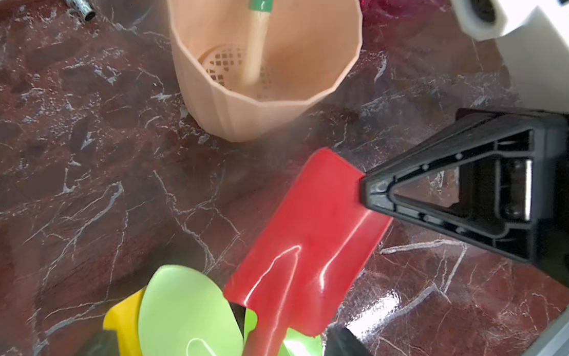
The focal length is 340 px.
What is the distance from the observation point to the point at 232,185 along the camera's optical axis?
32.3cm

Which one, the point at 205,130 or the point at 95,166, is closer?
the point at 95,166

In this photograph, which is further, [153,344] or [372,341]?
[372,341]

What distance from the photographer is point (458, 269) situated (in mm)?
385

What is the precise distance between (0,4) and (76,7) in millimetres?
65

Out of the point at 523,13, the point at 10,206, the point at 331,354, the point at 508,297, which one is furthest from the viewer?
the point at 508,297

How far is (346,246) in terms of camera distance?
7.92 inches

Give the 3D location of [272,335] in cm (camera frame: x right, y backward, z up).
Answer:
(-0.9, -19.1, -7.7)

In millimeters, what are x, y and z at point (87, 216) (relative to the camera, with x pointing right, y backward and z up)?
(-169, -273, -32)

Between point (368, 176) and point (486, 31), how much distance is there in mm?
92

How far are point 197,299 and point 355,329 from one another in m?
0.15

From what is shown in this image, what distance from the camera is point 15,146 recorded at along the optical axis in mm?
261

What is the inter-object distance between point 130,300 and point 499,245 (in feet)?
0.76

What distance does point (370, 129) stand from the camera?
1.267 feet

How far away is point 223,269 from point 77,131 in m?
0.17

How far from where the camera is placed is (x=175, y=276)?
265 mm

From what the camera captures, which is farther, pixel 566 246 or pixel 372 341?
pixel 372 341

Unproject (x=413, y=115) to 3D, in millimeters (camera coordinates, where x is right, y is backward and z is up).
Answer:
(135, -408, 66)

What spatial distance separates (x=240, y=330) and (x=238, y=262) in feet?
0.17

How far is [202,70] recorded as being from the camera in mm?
204

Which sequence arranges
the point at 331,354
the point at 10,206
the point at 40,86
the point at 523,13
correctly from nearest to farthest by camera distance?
the point at 331,354
the point at 523,13
the point at 10,206
the point at 40,86

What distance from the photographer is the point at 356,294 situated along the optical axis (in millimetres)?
344

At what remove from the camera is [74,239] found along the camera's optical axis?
267 mm
